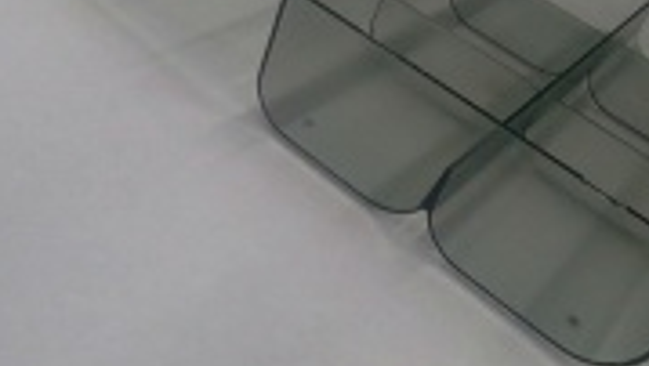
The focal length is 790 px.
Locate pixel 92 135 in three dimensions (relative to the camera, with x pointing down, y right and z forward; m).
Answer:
(-0.013, -0.063, 0.206)

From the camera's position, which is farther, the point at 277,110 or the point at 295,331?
the point at 277,110

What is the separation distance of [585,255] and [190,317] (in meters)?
0.092

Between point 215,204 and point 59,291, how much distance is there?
50mm

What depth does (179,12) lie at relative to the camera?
0.262 metres

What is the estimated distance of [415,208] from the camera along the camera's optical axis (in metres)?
0.218

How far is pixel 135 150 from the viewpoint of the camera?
0.681ft

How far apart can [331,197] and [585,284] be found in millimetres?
66

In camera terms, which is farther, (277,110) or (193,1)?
(193,1)

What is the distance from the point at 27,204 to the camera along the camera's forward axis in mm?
182

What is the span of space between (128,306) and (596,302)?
0.109 m

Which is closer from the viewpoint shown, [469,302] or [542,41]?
[469,302]

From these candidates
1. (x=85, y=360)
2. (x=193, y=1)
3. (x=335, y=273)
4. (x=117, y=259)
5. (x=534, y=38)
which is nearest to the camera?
(x=85, y=360)

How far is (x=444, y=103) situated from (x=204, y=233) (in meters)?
0.066

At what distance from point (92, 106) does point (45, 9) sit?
0.049m

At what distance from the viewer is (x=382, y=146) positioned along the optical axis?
213 millimetres

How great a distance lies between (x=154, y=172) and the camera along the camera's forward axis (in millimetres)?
205

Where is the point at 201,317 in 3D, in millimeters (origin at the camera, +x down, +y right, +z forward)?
(30, -28, 177)

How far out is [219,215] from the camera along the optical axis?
0.662 ft

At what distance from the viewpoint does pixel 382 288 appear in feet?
0.667

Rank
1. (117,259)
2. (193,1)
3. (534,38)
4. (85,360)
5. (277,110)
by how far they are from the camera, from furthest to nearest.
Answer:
(534,38), (193,1), (277,110), (117,259), (85,360)

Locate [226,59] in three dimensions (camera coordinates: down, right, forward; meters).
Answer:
(-0.040, -0.032, 0.251)

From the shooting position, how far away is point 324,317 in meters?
0.190
